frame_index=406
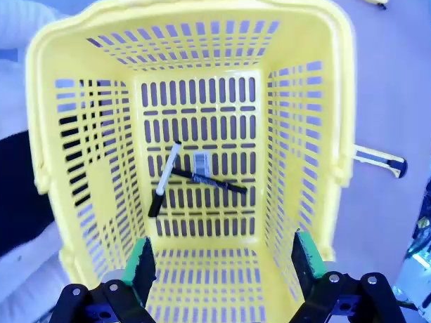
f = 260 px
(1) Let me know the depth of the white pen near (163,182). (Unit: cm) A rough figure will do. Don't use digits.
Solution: Thirty-six centimetres
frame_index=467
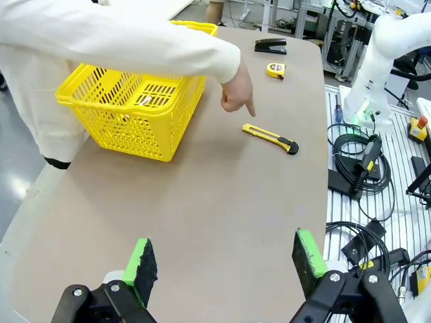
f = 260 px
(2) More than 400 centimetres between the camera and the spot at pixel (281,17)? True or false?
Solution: False
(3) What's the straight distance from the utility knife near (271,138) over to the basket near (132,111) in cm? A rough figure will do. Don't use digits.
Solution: Thirty-three centimetres
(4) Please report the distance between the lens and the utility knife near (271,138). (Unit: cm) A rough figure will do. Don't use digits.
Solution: Fifty-nine centimetres
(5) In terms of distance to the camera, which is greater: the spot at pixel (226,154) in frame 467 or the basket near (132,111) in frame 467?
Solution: The spot at pixel (226,154) in frame 467
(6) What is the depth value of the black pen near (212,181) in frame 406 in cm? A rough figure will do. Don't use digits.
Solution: Thirty-seven centimetres
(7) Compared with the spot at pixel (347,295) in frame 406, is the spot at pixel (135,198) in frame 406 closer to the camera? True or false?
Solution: False
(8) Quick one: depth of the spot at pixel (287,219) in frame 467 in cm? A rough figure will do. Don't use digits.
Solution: Forty-eight centimetres
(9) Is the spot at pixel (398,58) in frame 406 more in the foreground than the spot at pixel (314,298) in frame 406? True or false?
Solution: False
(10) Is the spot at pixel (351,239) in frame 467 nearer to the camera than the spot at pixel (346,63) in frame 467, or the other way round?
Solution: The spot at pixel (351,239) in frame 467
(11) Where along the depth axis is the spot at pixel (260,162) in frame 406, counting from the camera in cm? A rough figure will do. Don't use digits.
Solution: Thirty-seven centimetres
